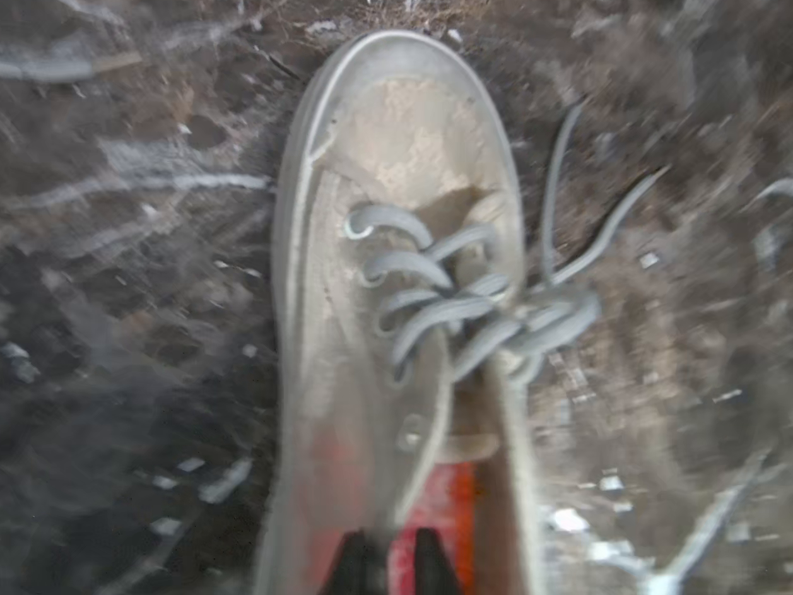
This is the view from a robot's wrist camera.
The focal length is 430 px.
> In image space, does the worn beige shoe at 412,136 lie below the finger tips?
No
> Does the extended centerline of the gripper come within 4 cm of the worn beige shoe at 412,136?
No
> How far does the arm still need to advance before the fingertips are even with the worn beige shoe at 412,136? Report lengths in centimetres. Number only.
10.6
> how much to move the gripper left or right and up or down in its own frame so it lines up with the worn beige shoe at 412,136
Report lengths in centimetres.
1.1 to the right, 6.9 up
